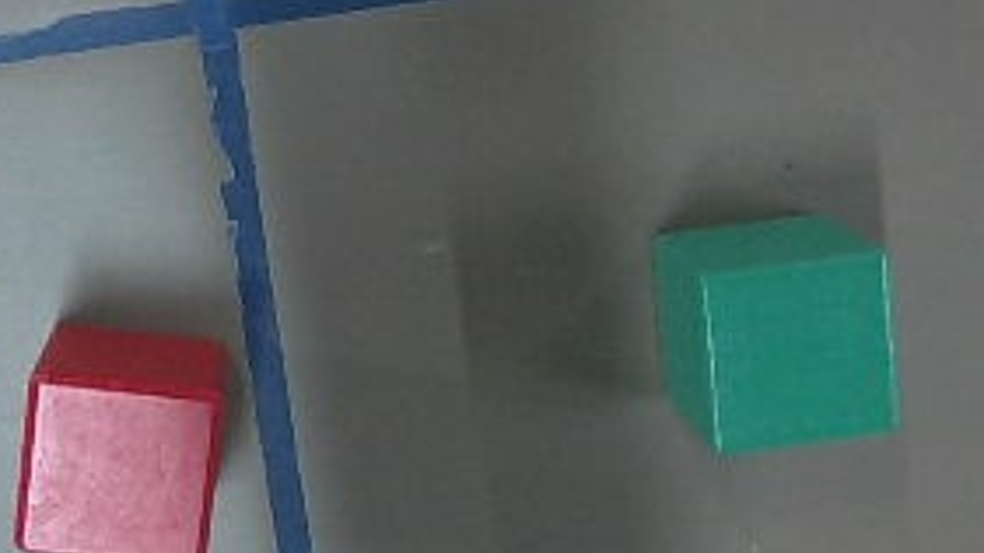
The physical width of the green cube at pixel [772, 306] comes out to 59 millimeters.
